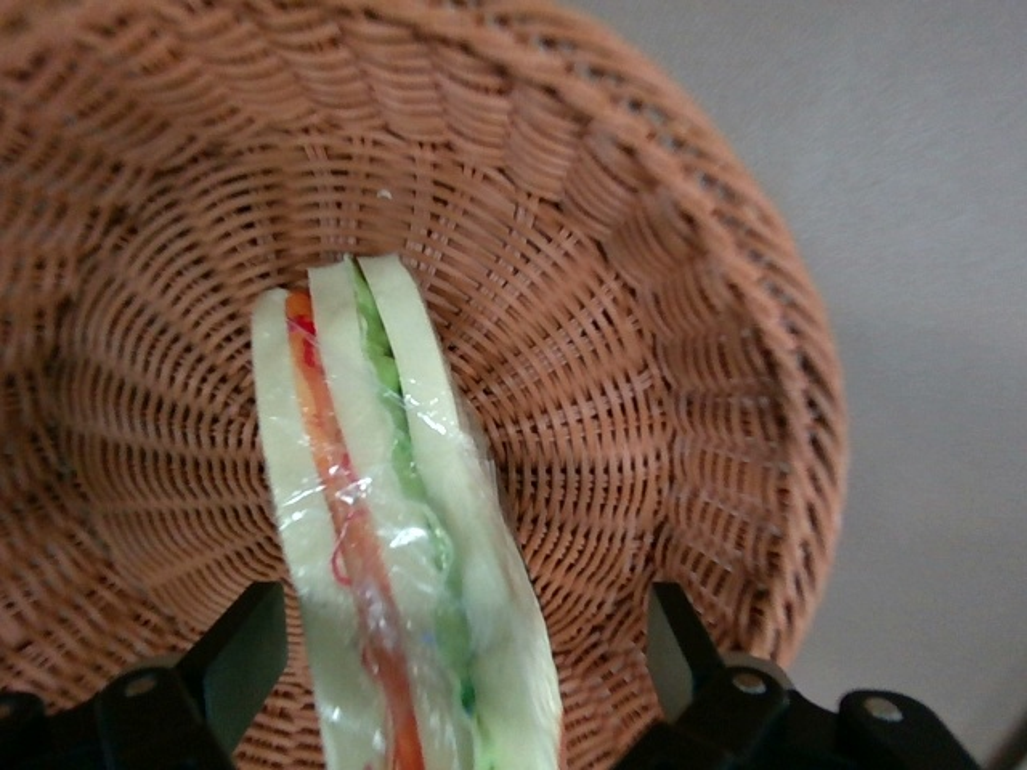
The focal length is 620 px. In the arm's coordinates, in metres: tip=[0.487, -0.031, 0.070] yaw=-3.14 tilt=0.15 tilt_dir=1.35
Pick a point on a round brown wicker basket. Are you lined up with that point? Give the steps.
Round brown wicker basket: pixel (641, 321)
Going straight down, the gripper lands at: (471, 592)
Error right in the image ≈ 0.051 m
Error up in the image ≈ 0.060 m
Image right, in the arm's axes = (cos(yaw), sin(yaw)) = (cos(-3.14), sin(-3.14)) = (-1.000, -0.002)
Image up, in the arm's axes = (-sin(yaw), cos(yaw)) = (0.002, -1.000)
Move = error right × image right + error up × image up = 0.051 × (-1.000, -0.002) + 0.060 × (0.002, -1.000) = (-0.051, -0.060) m
Target = tip + move = (0.487, -0.031) + (-0.051, -0.060) = (0.436, -0.091) m
Distance to move = √((-0.051)² + (-0.060)²) = 0.079 m
Lined up (within 0.02 m)? 0.079 ≥ 0.02, so no
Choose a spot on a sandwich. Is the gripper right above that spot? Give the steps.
Sandwich: pixel (377, 531)
Going straight down, the gripper lands at: (471, 592)
Error right in the image ≈ -0.019 m
Error up in the image ≈ 0.026 m
Image right, in the arm's axes = (cos(yaw), sin(yaw)) = (cos(-3.14), sin(-3.14)) = (-1.000, -0.002)
Image up, in the arm's axes = (-sin(yaw), cos(yaw)) = (0.002, -1.000)
Move = error right × image right + error up × image up = -0.019 × (-1.000, -0.002) + 0.026 × (0.002, -1.000) = (0.019, -0.026) m
Target = tip + move = (0.487, -0.031) + (0.019, -0.026) = (0.506, -0.057) m
Distance to move = √(0.019² + (-0.026)²) = 0.032 m
Lined up (within 0.02 m)? 0.032 ≥ 0.02, so no
